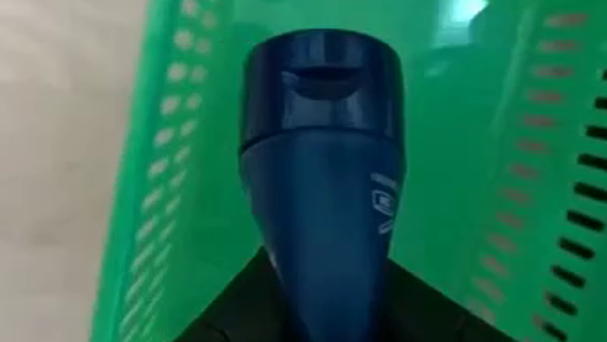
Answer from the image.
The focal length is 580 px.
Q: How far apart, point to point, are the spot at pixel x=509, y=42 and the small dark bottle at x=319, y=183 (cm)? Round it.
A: Approximately 12 centimeters.
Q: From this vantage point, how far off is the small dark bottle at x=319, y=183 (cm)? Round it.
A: Approximately 8 centimeters.
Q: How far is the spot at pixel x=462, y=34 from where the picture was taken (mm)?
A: Approximately 172 millimeters.
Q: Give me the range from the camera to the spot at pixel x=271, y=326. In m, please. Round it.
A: Approximately 0.07 meters.
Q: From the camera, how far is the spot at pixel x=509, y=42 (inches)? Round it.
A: Approximately 7 inches.
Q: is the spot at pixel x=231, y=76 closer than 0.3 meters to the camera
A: Yes.
